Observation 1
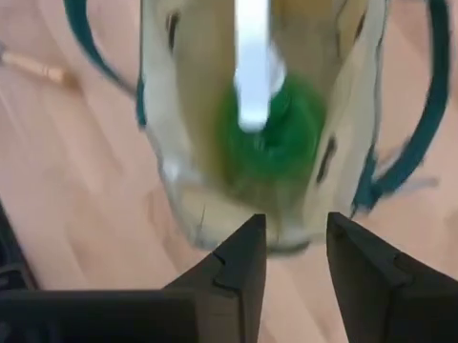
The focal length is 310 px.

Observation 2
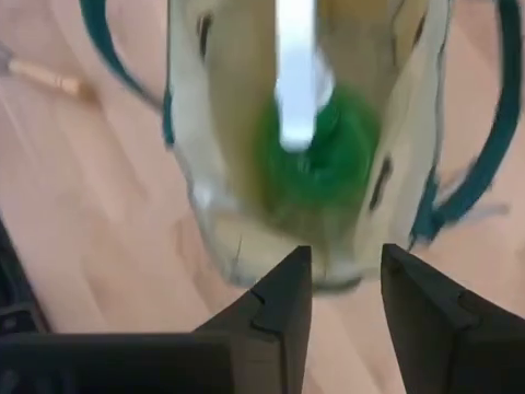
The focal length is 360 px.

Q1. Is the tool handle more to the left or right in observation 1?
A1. Left

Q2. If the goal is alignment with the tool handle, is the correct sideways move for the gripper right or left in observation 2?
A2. Left

